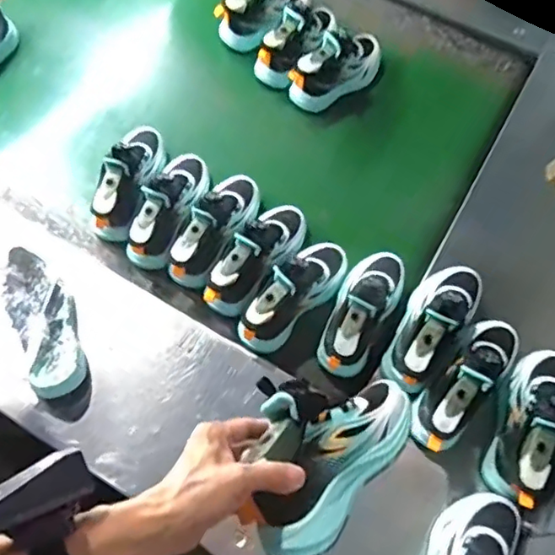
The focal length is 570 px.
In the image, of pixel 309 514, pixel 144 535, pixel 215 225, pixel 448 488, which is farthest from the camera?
pixel 215 225

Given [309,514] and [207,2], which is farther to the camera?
[207,2]

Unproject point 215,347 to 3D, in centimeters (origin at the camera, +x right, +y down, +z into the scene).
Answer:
(-8.7, 9.8, 79.8)

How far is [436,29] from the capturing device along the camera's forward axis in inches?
45.36

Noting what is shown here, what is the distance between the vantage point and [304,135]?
103.0 cm

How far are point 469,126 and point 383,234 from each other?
0.756 ft

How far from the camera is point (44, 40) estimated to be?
42.17 inches

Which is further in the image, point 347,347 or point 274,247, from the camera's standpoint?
point 274,247

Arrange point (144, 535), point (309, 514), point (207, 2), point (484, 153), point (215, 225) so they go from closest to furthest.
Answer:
1. point (144, 535)
2. point (309, 514)
3. point (215, 225)
4. point (484, 153)
5. point (207, 2)

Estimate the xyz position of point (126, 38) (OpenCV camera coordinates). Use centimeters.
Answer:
(-32.8, -51.8, 123.8)

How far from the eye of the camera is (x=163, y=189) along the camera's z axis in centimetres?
82.4

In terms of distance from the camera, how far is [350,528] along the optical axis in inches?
27.82

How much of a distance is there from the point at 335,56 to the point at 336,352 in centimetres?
52.3

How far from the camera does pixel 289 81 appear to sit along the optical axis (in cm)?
100.9

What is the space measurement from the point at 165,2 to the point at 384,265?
80.9 centimetres

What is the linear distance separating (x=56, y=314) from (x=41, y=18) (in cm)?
64.7

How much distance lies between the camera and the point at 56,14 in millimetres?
1108

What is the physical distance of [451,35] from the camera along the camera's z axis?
1.15m

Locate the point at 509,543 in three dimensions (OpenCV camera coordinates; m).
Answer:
(0.271, 0.311, 0.670)

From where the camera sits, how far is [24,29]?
3.492 feet

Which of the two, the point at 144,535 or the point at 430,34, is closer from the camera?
the point at 144,535

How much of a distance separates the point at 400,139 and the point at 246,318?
0.47 meters

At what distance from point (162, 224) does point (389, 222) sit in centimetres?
40.1
